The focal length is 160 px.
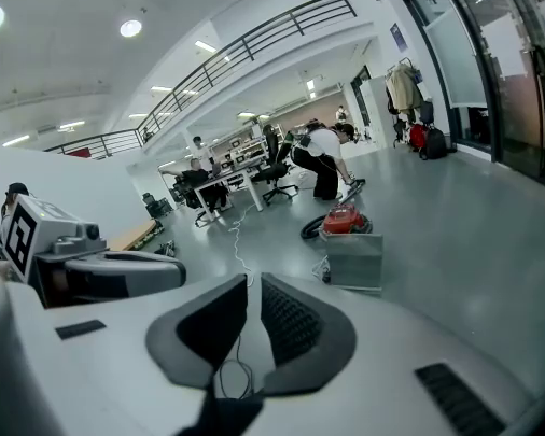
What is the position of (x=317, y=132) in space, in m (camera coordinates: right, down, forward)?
(0.539, -0.968, 1.718)

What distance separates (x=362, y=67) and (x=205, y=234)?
22.689 feet

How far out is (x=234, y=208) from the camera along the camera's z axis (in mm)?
3351

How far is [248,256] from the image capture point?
5.609ft

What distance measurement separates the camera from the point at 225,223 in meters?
2.78

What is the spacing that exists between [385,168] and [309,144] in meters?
1.51

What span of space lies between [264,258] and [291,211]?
931 mm

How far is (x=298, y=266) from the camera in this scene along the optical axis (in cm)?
136.1

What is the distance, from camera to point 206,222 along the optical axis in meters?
3.21

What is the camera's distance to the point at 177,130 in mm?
4175

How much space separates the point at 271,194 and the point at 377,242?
2276 millimetres

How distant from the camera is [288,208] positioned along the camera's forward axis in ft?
7.96

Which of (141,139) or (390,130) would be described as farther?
(141,139)

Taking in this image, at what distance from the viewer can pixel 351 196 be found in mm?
2037

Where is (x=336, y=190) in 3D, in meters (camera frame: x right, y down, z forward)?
(0.874, -0.364, 2.144)

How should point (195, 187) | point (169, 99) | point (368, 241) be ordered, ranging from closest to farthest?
1. point (368, 241)
2. point (195, 187)
3. point (169, 99)

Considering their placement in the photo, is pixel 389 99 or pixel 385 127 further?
pixel 385 127

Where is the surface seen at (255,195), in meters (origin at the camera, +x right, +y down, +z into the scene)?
(-0.274, -0.373, 2.666)

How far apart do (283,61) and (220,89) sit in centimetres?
167.2

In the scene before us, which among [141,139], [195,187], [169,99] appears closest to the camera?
[195,187]

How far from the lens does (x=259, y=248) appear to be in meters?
1.79

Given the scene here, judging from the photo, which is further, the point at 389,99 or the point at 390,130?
the point at 390,130

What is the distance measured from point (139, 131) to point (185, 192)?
4.96m
